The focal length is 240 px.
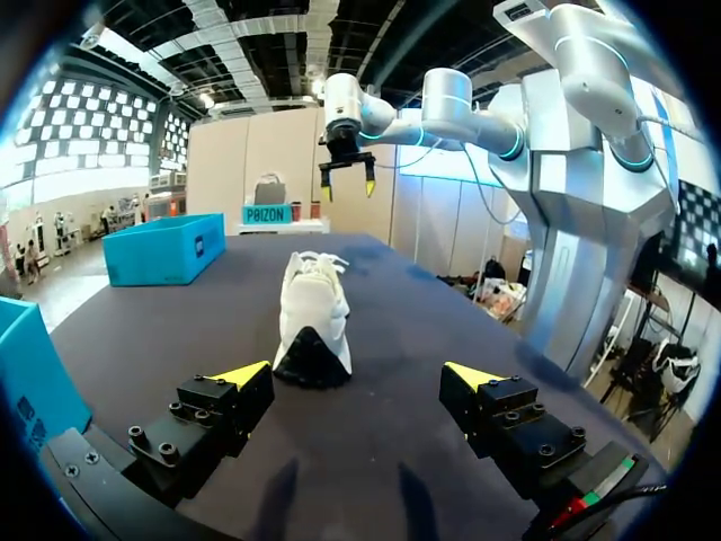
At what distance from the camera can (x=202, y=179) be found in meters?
2.15

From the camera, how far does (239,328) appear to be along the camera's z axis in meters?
0.34

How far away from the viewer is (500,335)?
358 millimetres

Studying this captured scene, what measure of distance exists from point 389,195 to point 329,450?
2347mm

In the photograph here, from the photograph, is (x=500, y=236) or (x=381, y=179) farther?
(x=500, y=236)

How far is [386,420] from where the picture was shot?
0.20 m

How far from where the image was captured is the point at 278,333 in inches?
13.37

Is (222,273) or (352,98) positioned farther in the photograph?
(222,273)

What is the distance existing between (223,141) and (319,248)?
227.8 centimetres

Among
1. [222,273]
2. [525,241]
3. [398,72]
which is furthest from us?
[398,72]

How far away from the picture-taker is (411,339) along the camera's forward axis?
347 mm

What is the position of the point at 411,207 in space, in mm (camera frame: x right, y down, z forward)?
(550, -707, 2361)

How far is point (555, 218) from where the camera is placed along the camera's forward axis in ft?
1.49

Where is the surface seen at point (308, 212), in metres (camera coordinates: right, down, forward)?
(-0.514, -0.647, 2.327)

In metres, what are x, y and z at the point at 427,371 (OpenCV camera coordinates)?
(0.088, 0.122, 0.279)

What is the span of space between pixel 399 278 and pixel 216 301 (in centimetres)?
43.4

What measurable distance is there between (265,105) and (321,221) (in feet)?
18.20

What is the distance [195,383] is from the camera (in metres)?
0.06

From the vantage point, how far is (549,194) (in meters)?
0.39

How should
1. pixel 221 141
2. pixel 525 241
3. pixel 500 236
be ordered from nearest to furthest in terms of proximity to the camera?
pixel 221 141 < pixel 525 241 < pixel 500 236

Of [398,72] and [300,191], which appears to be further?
[398,72]

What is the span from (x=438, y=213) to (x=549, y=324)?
214.7 cm

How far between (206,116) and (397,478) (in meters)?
7.86
